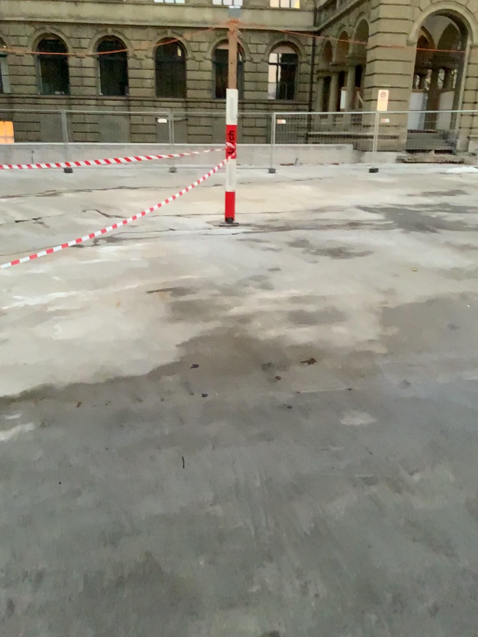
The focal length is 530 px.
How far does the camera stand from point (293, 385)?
3174 millimetres

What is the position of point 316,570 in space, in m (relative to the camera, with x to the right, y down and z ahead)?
(0.27, 0.90, 1.84)

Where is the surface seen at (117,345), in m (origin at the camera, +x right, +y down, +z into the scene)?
(-0.86, 0.25, 3.77)

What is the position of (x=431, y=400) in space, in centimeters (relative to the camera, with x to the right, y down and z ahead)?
(108, 50, 296)

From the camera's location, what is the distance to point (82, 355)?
361 cm

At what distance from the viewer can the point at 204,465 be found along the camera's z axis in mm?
2436

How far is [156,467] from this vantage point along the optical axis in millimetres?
2424

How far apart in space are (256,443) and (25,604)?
1.22m

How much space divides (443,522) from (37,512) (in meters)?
1.61

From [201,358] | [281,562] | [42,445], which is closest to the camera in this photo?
[281,562]

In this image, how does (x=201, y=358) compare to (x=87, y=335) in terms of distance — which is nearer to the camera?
(x=201, y=358)

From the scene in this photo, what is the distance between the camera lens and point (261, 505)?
217 cm

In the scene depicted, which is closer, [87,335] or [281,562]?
[281,562]

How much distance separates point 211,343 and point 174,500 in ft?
5.50

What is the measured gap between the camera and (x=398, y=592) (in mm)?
1746

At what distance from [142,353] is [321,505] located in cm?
186

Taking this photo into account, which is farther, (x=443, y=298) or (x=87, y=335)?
(x=443, y=298)

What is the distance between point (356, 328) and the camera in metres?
4.06

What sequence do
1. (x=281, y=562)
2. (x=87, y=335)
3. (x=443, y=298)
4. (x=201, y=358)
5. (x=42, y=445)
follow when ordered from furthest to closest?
1. (x=443, y=298)
2. (x=87, y=335)
3. (x=201, y=358)
4. (x=42, y=445)
5. (x=281, y=562)

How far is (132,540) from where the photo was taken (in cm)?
199

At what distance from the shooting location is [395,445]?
2.55 m

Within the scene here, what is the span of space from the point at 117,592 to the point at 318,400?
61.7 inches

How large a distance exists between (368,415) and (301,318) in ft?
5.01
